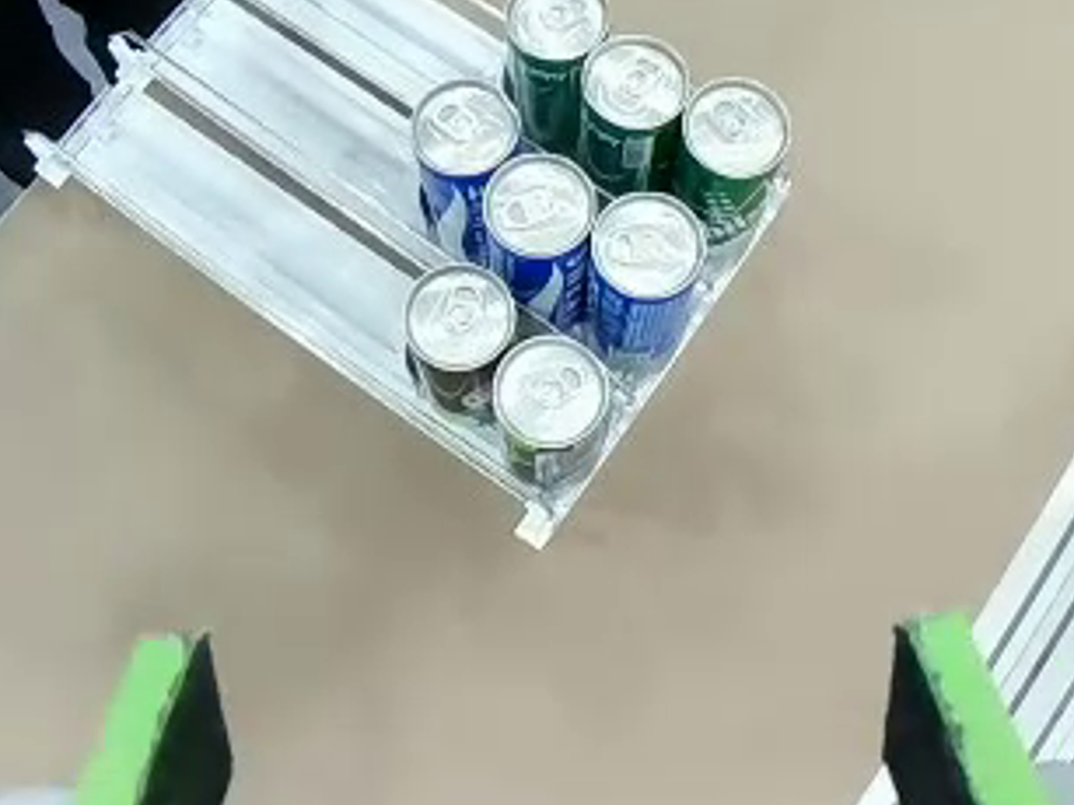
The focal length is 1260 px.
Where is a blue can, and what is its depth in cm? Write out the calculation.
Location: (540, 204)
Edges: (488, 243), (589, 243)
Size in pixels = 589 − 488 = 101 px
True size ≈ 4.6 cm
Depth = focal length × true size / size in pixels = 1260 × 4.6 / 101 = 57.4 cm
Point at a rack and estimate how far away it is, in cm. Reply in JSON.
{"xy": [246, 141], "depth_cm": 73.3}
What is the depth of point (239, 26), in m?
0.757
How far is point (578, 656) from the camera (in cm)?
63.9
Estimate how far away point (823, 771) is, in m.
0.618
